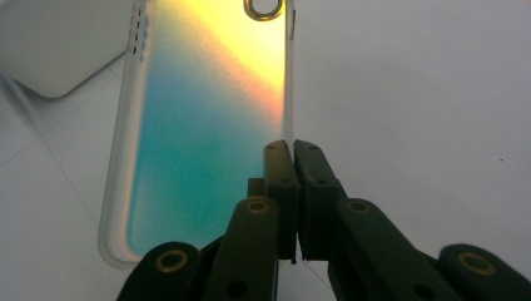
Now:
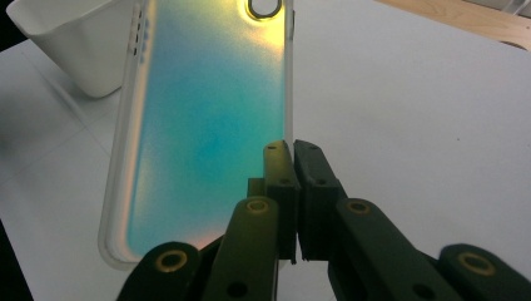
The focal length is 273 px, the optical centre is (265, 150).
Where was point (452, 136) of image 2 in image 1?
[489, 152]
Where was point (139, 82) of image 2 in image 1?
moved
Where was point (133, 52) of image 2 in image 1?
moved
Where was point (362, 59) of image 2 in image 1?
[373, 42]
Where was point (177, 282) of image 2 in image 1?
on the gripper
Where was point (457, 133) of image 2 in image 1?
[497, 149]
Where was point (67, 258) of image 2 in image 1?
out of view
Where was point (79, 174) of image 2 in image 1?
[31, 197]
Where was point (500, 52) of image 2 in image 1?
out of view
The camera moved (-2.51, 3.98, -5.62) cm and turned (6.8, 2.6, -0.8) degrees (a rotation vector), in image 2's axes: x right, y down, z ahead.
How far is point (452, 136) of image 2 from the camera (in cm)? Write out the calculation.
Match in image 1: (489, 152)
Lens distortion: small
Without the rotation = (489, 152) rotated by (-6.8, -2.6, 0.8) degrees = (470, 187)
Disparity in y = 187 - 136 = 51 px
Pixels from centre = 187 - 150 = 37 px
Depth = (focal length * move down - pixels from centre * move ahead) / disparity = (273 * 3.98 - 37 * (-5.62)) / 51 = (1086.54 - (-207.94)) / 51 = 1294.48 / 51 = 25.4 cm
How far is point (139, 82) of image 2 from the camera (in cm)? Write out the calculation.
Match in image 1: it moved, so can't triangulate
Depth ≈ 12.1 cm
